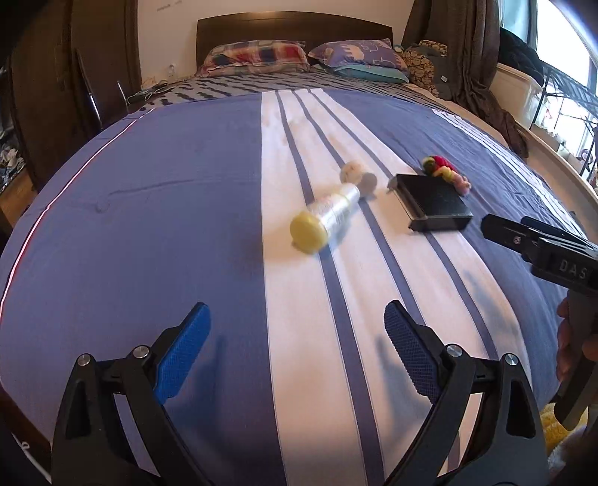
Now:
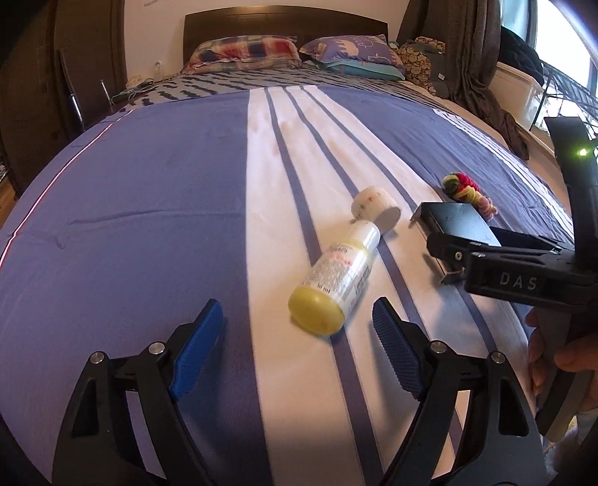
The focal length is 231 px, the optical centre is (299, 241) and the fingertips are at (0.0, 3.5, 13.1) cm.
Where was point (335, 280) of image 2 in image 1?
[322, 211]
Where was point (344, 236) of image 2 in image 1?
[331, 189]
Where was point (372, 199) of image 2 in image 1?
[353, 168]
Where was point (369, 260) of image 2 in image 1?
[350, 207]
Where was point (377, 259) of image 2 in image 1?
[358, 212]
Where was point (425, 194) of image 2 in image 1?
[404, 171]
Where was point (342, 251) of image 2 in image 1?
[328, 195]
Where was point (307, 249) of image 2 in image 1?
[306, 202]
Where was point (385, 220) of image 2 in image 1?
[364, 184]
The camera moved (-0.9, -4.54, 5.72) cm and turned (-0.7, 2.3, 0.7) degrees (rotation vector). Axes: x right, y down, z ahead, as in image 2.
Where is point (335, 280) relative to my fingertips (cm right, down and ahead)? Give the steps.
Match in image 1: (322, 211)
Lens distortion: small
Corrected for the turn = (322, 211) rotated by (0.7, -2.3, -0.7) degrees = (312, 208)
Disparity in y = 208 - 280 = -72 px
Pixels from centre = 208 - 241 = -33 px
Depth = (focal length * move down - pixels from centre * move ahead) / disparity = (231 * (-4.54) - (-33) * 5.72) / (-72) = (-1048.74 - (-188.76)) / (-72) = -859.98 / (-72) = 11.9 cm
Right of the camera = (x - centre x) * depth / focal length = (335 - 299) * 11.9 / 231 = 1.9 cm
Down from the camera = (y - centre y) * depth / focal length = (280 - 241) * 11.9 / 231 = 2.0 cm
Offset = (right, down, depth) - fingertips = (1.9, 2.0, 11.9) - (0.0, 3.5, 13.1) = (1.9, -1.5, -1.2) cm
Between the fingers? maybe
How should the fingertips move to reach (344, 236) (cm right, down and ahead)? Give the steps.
Match in image 1: (331, 189)
Lens distortion: small
Corrected for the turn = (331, 189) rotated by (0.7, -2.3, -0.7) degrees = (321, 186)
Disparity in y = 186 - 236 = -50 px
Pixels from centre = 186 - 241 = -55 px
Depth = (focal length * move down - pixels from centre * move ahead) / disparity = (231 * (-4.54) - (-55) * 5.72) / (-50) = (-1048.74 - (-314.6)) / (-50) = -734.14 / (-50) = 14.7 cm
Right of the camera = (x - centre x) * depth / focal length = (344 - 299) * 14.7 / 231 = 2.9 cm
Down from the camera = (y - centre y) * depth / focal length = (236 - 241) * 14.7 / 231 = -0.3 cm
Offset = (right, down, depth) - fingertips = (2.9, -0.3, 14.7) - (0.0, 3.5, 13.1) = (2.9, -3.8, 1.6) cm
Between the fingers? no
